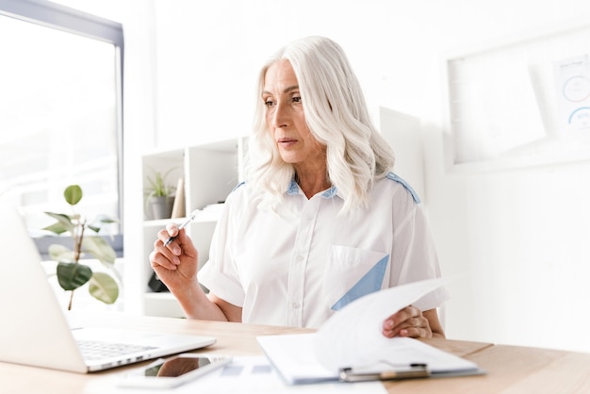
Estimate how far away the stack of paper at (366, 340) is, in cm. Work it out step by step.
Edges: (282, 379), (478, 367)
Actual size parallel to the image plane ≈ 21.1 cm
Apparent size = sqrt((478 - 282)^2 + (379 - 367)^2) = 196 px
Focal length ≈ 580 px
Depth = focal length * actual size / apparent size = 580 * 21.1 / 196 = 62.4 cm
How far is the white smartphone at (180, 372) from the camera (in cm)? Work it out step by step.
Edges: (120, 387), (230, 358)
Actual size parallel to the image plane ≈ 12.7 cm
Apparent size = sqrt((230 - 120)^2 + (387 - 358)^2) = 114 px
Depth = focal length * actual size / apparent size = 580 * 12.7 / 114 = 64.6 cm
